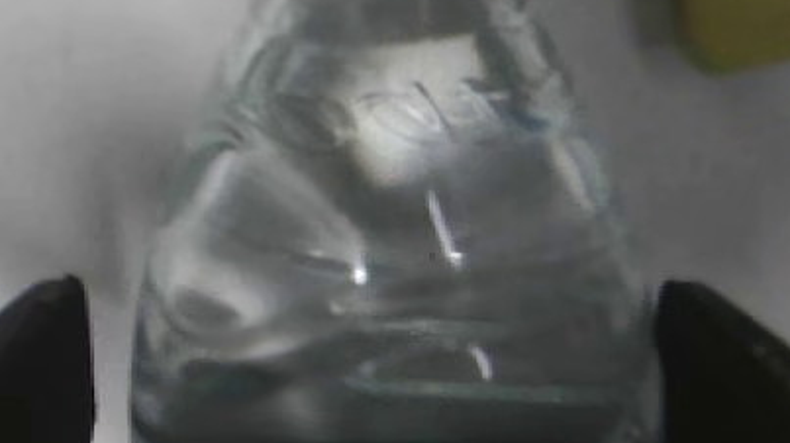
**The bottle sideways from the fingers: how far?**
0.003 meters to the right

